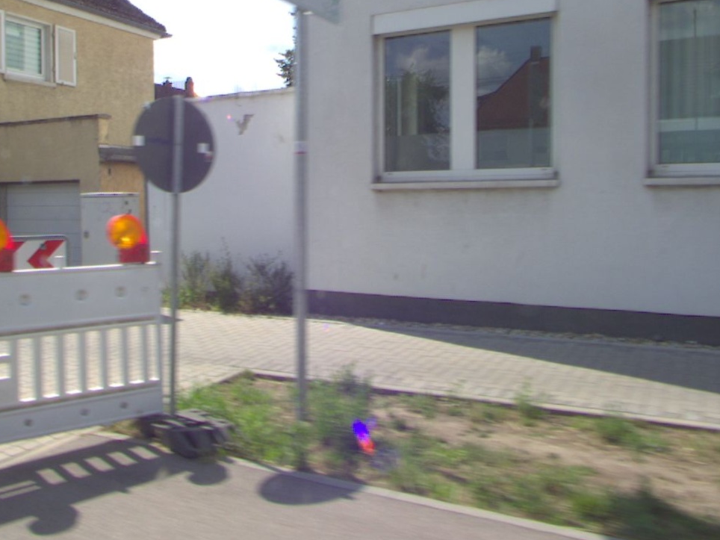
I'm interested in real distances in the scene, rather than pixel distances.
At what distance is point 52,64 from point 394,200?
11696 millimetres

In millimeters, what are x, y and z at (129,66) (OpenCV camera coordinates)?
(-6128, -5199, 18635)

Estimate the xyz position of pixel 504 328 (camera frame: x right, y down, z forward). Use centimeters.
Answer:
(144, 56, 779)

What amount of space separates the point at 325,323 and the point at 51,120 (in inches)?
335

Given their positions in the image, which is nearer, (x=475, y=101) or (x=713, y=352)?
(x=713, y=352)

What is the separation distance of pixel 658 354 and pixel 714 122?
213cm

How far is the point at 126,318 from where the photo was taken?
439 centimetres

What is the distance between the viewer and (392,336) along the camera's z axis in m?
7.48

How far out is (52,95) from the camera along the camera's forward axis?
53.3 ft

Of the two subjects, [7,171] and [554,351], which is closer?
[554,351]

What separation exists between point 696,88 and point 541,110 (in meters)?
6.37

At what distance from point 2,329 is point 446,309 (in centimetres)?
504

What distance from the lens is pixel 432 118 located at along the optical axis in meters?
11.6

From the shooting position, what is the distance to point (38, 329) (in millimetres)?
4010

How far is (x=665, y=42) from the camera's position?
744 cm

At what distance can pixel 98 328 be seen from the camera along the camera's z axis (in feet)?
14.0

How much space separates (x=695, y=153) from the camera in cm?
717

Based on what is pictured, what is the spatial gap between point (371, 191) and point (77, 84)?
1160cm

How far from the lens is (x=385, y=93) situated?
8.26 m

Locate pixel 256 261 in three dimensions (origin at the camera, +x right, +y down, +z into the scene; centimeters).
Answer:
(-140, -11, 974)

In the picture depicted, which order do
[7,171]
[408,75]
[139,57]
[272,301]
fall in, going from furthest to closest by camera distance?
[139,57] → [7,171] → [408,75] → [272,301]

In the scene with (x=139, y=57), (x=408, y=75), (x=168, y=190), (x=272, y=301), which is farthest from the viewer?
(x=139, y=57)

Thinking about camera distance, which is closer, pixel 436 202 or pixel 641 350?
pixel 641 350
